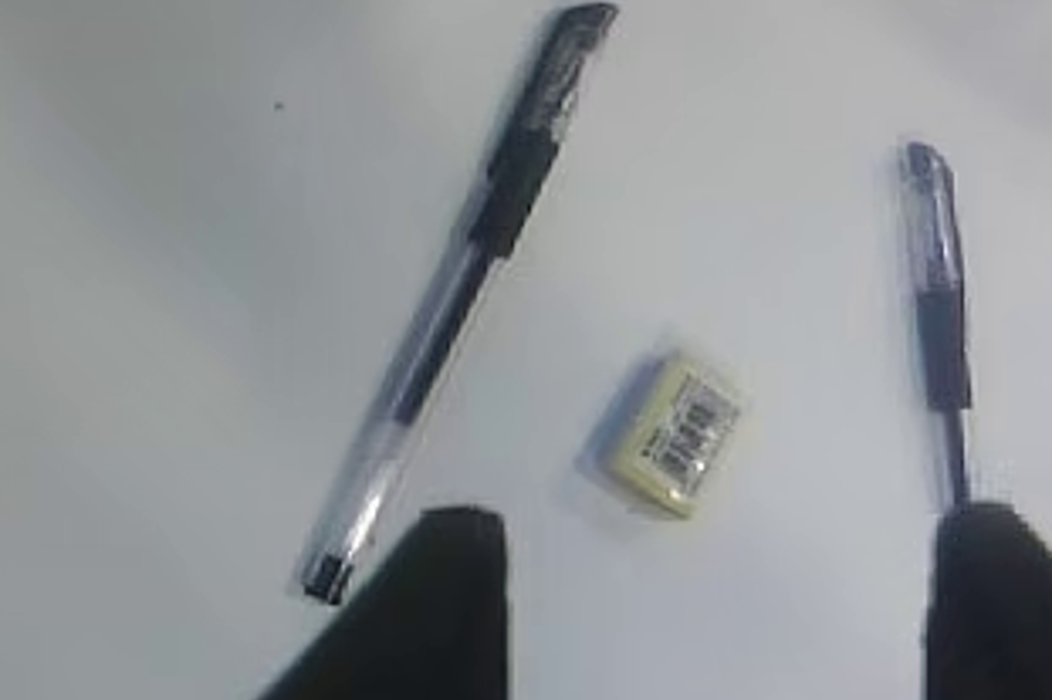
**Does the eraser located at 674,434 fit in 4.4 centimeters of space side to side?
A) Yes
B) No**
A) Yes

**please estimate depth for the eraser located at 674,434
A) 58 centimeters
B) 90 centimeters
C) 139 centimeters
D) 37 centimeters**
D) 37 centimeters

